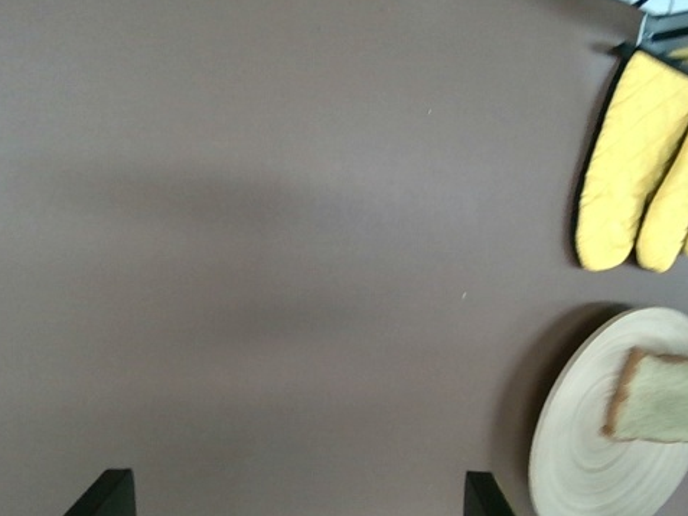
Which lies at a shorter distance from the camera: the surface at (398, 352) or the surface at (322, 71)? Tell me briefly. Closer: the surface at (322, 71)
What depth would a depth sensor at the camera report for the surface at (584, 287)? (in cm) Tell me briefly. Close to 64.0 centimeters.
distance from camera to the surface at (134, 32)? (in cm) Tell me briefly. 39.6 centimeters, roughly.
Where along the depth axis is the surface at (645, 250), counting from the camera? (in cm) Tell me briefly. About 64.4 centimeters.
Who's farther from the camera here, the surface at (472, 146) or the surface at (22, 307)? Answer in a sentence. The surface at (472, 146) is further.
